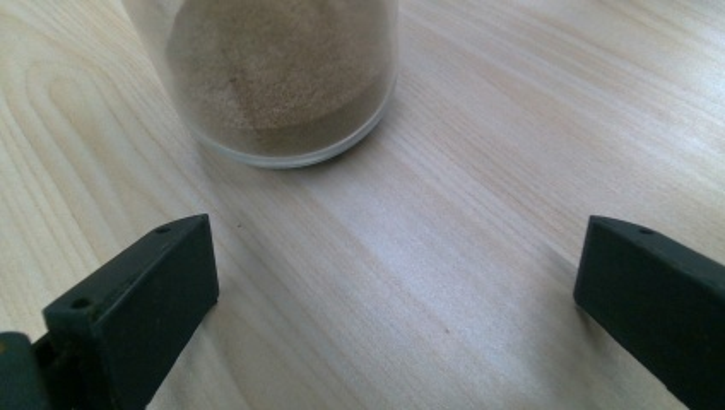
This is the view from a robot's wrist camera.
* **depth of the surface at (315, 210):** 15 centimeters
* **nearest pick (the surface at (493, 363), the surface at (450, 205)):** The surface at (493, 363)
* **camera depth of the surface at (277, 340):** 13 centimeters
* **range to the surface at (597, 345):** 12 centimeters
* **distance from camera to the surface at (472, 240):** 14 centimeters
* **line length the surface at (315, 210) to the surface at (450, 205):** 5 centimeters
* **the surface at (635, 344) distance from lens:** 8 centimeters
